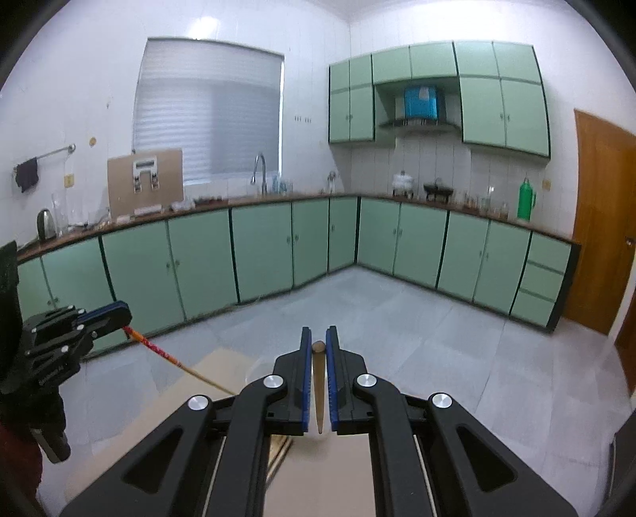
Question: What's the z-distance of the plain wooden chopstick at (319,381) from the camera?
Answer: about 0.12 m

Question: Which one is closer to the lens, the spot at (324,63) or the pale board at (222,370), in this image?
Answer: the pale board at (222,370)

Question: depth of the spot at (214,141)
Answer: about 1.72 m

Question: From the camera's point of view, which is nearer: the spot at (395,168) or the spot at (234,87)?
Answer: the spot at (234,87)

